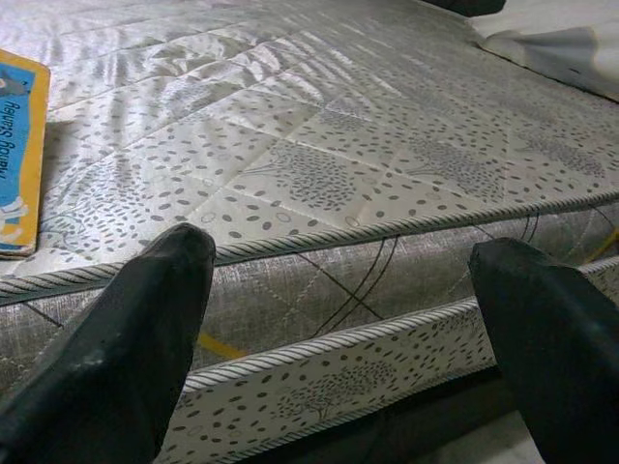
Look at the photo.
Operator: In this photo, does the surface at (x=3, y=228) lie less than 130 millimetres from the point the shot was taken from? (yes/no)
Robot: No.
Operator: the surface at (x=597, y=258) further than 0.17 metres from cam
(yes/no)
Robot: Yes.
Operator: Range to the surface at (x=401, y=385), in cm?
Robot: 34.6 centimetres.
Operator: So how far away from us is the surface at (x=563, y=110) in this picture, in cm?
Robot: 56.9 centimetres.
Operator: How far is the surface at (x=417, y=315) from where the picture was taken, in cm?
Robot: 28.3 centimetres.
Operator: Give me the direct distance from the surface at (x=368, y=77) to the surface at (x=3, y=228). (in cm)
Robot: 46.5 centimetres.
